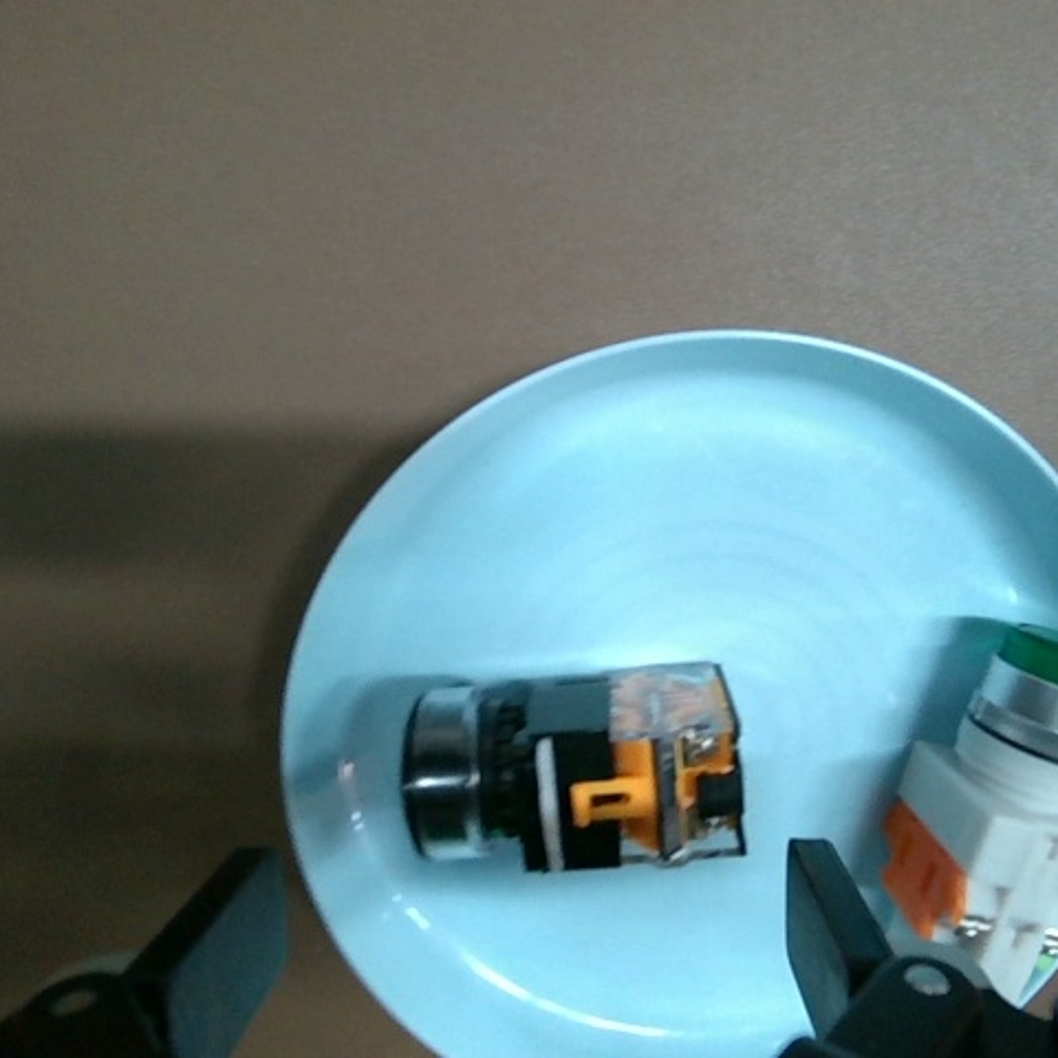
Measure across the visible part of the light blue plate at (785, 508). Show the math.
True size: about 18.1 cm
Edges: (324, 917), (1048, 466)
Size in pixels = sqrt((1048 - 324)^2 + (917 - 466)^2) = 853 px
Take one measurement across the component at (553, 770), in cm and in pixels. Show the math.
True size: about 6.6 cm
Edges: (403, 780), (738, 759)
Size in pixels = sqrt((738 - 403)^2 + (780 - 759)^2) = 336 px
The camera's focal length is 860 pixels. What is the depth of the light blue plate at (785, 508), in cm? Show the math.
Depth = focal length * true size / size in pixels = 860 * 18.1 / 853 = 18.2 cm
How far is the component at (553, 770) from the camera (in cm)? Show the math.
Depth = focal length * true size / size in pixels = 860 * 6.6 / 336 = 16.9 cm
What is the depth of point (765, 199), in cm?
17.7
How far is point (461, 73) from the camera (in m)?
0.171
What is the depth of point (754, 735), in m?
0.197
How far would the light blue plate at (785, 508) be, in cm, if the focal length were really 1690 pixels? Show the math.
Depth = focal length * true size / size in pixels = 1690 * 18.1 / 853 = 35.9 cm
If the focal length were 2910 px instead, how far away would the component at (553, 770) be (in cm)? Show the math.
Depth = focal length * true size / size in pixels = 2910 * 6.6 / 336 = 57.2 cm
